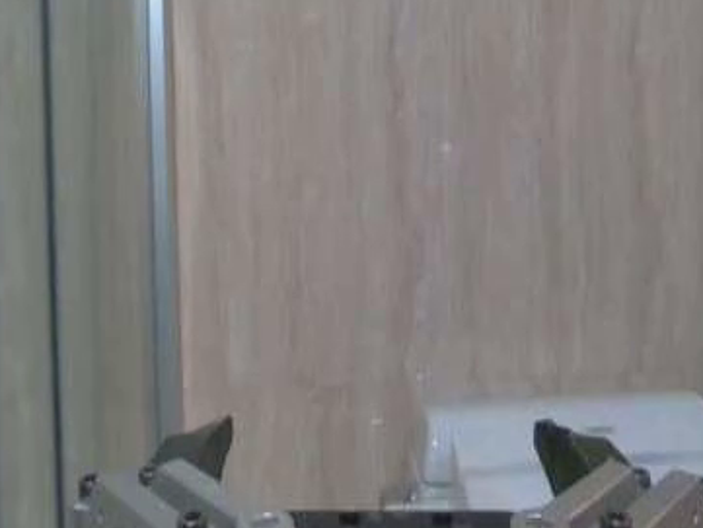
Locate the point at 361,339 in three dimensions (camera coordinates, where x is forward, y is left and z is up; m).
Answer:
(0.961, -0.012, -0.086)

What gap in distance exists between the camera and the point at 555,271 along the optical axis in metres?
0.970

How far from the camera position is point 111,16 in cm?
86.6

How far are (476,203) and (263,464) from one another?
1.432 ft

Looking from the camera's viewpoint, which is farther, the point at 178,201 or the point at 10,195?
the point at 178,201

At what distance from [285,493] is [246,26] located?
0.529 m

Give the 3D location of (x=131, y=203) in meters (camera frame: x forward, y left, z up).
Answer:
(0.889, 0.311, 0.064)

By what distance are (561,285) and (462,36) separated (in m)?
0.328

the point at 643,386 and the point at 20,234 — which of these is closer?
the point at 20,234

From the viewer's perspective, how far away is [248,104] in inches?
37.62

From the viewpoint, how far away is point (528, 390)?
96.2 cm

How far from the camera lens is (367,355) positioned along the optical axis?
0.960 metres

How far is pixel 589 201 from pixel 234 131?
55.1 centimetres

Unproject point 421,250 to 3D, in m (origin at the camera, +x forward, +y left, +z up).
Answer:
(0.970, -0.105, 0.016)

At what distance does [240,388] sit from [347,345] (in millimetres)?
166

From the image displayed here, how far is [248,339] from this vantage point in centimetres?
94.8

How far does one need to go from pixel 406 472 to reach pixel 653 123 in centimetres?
55.8

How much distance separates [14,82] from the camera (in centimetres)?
54.2

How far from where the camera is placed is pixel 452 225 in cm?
97.2

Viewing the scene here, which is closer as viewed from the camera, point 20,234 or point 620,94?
point 20,234

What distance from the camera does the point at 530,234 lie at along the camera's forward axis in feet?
3.190
